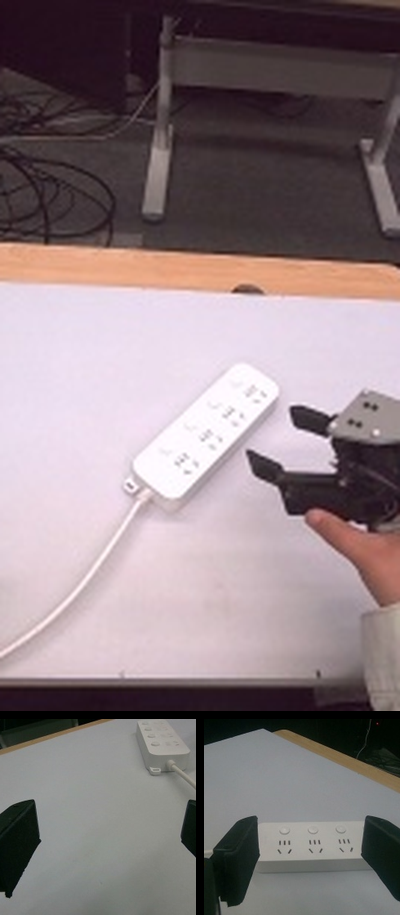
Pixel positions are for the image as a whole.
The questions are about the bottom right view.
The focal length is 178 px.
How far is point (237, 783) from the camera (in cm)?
39.0
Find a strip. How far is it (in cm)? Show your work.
Pixel: (310, 845)
Opposite edges: (312, 821), (313, 870)
Span in the image = √((313 - 312)² + (870 - 821)²) = 49 px
Physical span ≈ 7.2 cm
Distance = focal length · physical span / span in the image = 178 · 7.2 / 49 = 26.2 cm
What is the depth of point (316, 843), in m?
0.244
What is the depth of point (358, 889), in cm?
23.3
